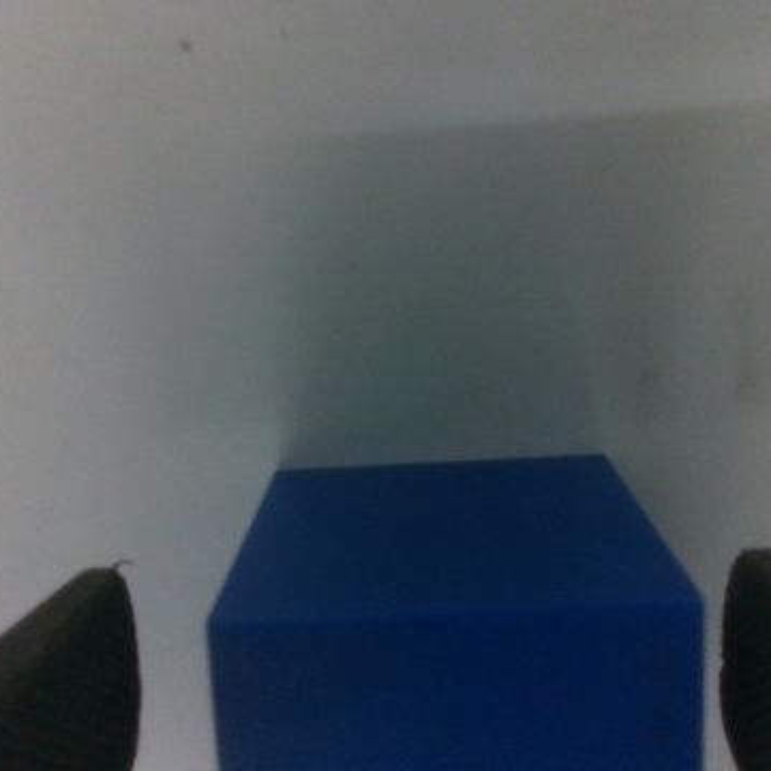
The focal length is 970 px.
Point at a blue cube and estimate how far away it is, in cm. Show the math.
Position in the image: (455, 617)
Opposite edges: (210, 612), (701, 612)
Size in pixels = 701 - 210 = 491 px
Physical size: about 5.4 cm
Distance from the camera = focal length * physical size / size in pixels = 970 * 5.4 / 491 = 10.7 cm
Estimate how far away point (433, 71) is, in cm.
13.7
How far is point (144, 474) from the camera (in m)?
0.15
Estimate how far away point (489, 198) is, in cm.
14.0
